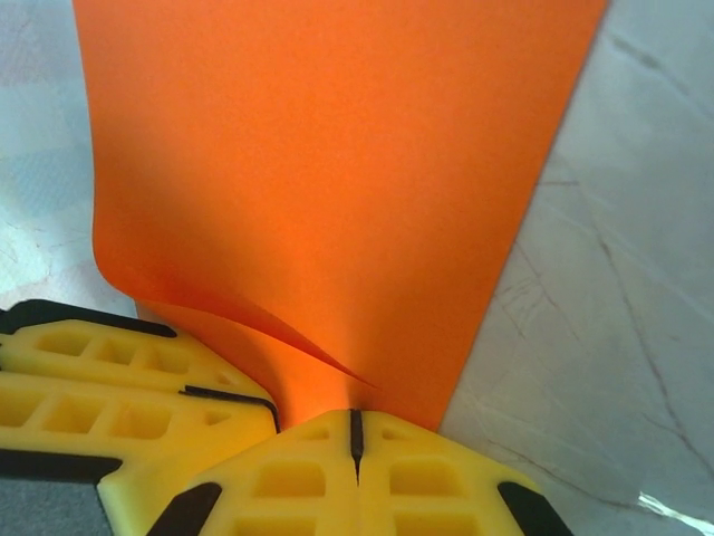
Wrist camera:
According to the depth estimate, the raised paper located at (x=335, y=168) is 2.7 in from the camera.
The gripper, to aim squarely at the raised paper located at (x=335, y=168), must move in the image up.
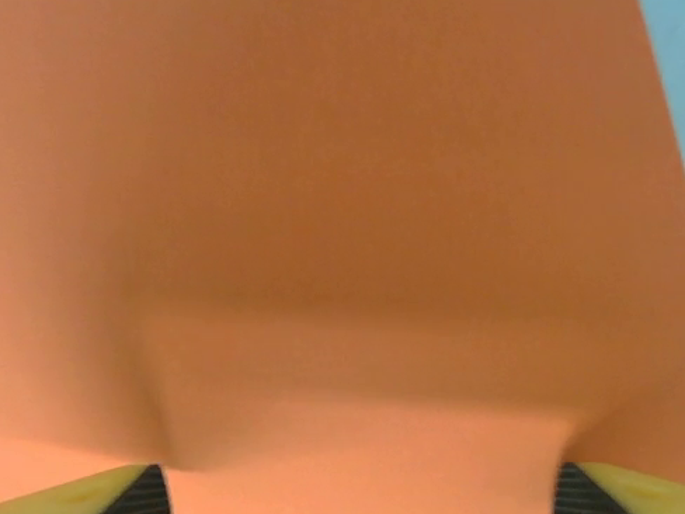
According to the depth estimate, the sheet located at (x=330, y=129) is 2.8 in from the camera.
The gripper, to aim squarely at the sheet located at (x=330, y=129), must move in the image up.
